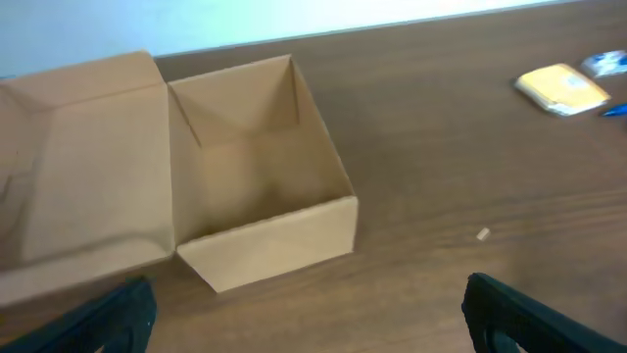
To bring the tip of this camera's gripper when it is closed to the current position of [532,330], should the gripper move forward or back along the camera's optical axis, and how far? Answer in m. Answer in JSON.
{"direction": "back", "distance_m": 0.028}

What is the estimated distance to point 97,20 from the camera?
467 millimetres

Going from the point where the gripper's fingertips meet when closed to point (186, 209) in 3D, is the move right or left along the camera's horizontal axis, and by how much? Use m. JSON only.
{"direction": "left", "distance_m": 0.108}

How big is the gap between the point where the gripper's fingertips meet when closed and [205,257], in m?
0.16

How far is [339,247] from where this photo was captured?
0.29m

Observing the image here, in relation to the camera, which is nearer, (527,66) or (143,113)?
(143,113)

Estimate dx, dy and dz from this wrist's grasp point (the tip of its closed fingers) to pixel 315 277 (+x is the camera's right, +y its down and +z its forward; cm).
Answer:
(0.3, 6.1, 20.8)

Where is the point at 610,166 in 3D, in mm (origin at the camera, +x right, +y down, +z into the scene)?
(343, -13, 364)

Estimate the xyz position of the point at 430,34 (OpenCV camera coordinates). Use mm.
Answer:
(197, -241, 534)

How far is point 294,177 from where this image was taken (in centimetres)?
37.1

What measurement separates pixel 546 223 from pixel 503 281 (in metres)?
0.09

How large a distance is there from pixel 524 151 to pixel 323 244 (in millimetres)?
283

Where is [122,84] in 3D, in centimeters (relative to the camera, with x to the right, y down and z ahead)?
(-19.2, -9.3, 31.6)

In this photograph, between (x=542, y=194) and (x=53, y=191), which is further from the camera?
(x=542, y=194)

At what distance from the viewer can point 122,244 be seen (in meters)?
0.22

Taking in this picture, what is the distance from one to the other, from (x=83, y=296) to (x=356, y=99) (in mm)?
385

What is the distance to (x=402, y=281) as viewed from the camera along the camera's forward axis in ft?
0.97

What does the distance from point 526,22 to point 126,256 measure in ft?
2.23

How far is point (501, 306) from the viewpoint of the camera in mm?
78

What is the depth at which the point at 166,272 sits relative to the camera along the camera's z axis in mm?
311

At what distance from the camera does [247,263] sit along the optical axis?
262mm

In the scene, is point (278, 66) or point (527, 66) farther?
point (527, 66)

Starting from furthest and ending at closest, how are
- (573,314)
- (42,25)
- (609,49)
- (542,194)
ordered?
(609,49) → (42,25) → (542,194) → (573,314)

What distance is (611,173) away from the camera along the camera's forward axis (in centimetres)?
35.9

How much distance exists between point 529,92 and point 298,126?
0.32 m

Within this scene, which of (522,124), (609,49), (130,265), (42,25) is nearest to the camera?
(130,265)

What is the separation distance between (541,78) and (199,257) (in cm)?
48.5
